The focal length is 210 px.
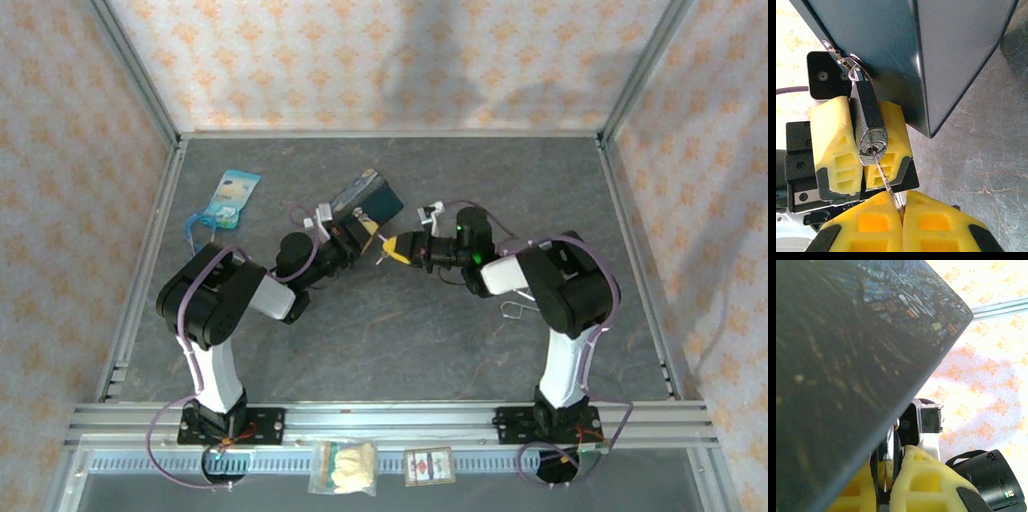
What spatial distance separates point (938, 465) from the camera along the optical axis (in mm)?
74

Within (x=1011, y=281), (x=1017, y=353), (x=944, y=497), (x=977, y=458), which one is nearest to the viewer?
(x=944, y=497)

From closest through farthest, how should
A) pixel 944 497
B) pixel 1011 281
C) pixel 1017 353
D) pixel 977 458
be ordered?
pixel 944 497 → pixel 977 458 → pixel 1011 281 → pixel 1017 353

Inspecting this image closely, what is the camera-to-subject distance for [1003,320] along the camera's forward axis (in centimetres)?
77.6

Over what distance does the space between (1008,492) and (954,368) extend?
571 mm

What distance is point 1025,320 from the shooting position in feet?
2.52

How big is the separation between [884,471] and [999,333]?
80.4 cm

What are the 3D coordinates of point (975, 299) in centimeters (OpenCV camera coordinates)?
(24.5, -28.9, 71.8)

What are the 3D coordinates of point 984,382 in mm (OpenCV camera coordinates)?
(282, -11, 740)

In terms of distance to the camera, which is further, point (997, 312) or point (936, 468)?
point (997, 312)

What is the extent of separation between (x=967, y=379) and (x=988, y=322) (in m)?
0.23

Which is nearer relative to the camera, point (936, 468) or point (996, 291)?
point (936, 468)

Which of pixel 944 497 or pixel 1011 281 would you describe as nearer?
pixel 944 497

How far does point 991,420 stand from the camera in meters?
0.71

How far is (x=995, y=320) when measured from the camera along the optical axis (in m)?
0.78

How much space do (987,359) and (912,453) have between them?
0.74m

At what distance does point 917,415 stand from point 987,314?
2.310 feet

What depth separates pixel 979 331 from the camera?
0.78m

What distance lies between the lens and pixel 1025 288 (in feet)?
2.29

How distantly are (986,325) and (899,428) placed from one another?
70.7 centimetres

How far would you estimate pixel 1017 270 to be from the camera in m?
0.62

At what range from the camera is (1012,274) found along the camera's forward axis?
0.63 metres

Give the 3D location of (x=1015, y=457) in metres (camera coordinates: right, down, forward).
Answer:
(0.356, 0.225, 0.684)
